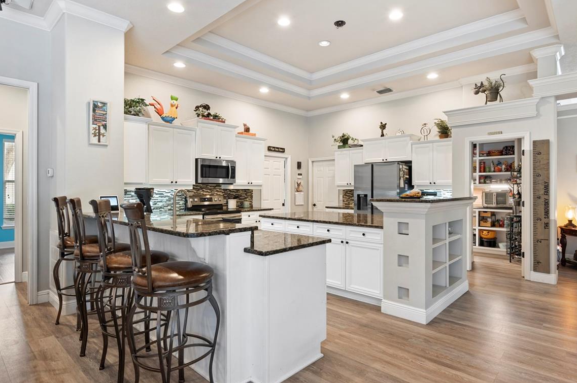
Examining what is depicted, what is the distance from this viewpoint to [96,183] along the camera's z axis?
146 inches

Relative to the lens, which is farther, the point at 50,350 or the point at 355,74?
the point at 355,74

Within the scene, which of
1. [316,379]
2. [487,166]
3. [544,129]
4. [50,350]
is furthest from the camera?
[487,166]

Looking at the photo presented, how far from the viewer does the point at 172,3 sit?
3511 millimetres

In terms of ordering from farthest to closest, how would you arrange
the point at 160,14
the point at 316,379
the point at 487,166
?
1. the point at 487,166
2. the point at 160,14
3. the point at 316,379

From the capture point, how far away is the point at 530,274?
4634mm

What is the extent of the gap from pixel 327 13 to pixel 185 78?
9.16ft

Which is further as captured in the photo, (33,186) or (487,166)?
(487,166)

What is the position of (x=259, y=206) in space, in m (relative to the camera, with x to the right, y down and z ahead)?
(-0.59, 0.30, 7.18)

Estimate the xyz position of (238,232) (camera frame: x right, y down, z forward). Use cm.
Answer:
(-30, 25, 212)

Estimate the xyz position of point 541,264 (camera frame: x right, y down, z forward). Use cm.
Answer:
(343, 98, 455)

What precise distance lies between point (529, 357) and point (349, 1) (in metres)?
3.87

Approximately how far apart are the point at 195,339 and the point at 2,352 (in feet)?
4.98

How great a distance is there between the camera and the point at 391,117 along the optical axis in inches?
269

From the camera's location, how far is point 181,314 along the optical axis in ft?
8.09

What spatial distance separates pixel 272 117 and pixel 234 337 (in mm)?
5942

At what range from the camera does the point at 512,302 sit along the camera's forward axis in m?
3.72

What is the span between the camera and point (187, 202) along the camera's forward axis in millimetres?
5951

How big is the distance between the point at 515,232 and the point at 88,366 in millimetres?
6338

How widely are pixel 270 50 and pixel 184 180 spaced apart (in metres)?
2.48

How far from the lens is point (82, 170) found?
3631 mm

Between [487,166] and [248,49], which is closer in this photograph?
[248,49]

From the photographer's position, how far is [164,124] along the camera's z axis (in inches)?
206
